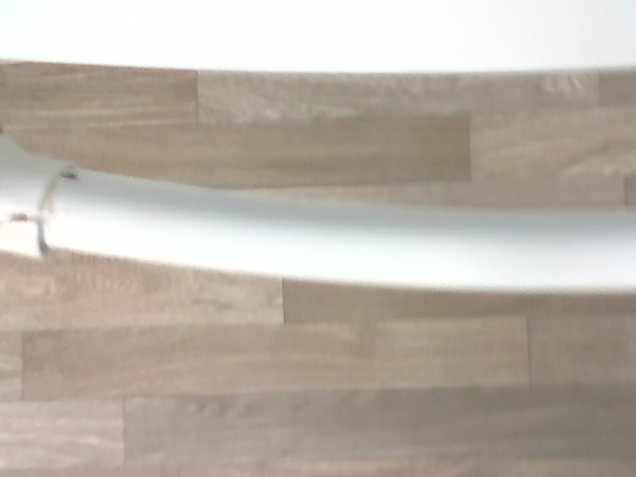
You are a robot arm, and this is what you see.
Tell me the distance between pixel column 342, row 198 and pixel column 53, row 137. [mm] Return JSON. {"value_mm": 307}
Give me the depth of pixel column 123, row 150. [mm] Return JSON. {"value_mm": 993}
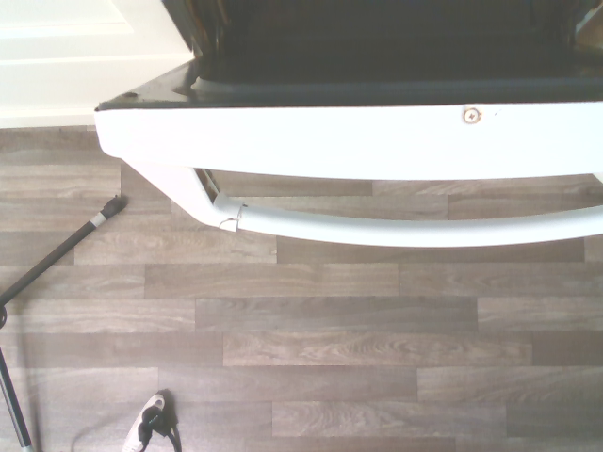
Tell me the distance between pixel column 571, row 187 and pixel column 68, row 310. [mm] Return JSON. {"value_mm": 1033}
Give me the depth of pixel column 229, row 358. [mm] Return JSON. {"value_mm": 1135}
